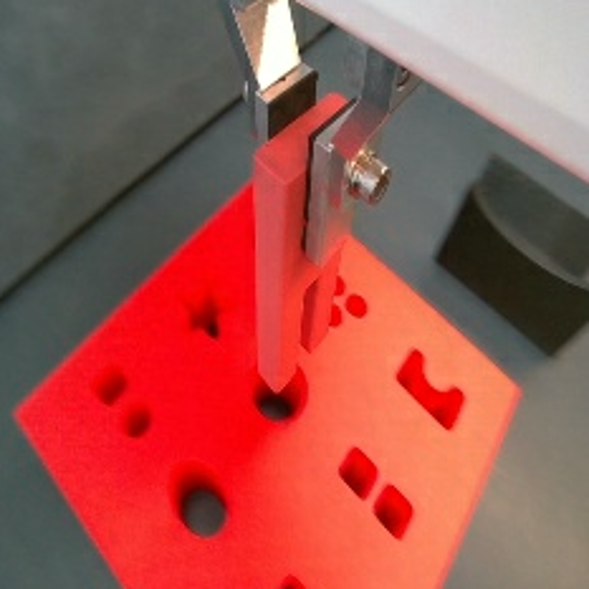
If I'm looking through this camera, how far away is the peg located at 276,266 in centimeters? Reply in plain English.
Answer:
The estimated depth of the peg located at 276,266 from the camera is 14.0 cm.
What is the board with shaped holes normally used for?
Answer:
It is used for fitting matching pieces into its holes.
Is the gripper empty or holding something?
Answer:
Holding something
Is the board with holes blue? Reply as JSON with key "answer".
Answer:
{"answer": "no"}
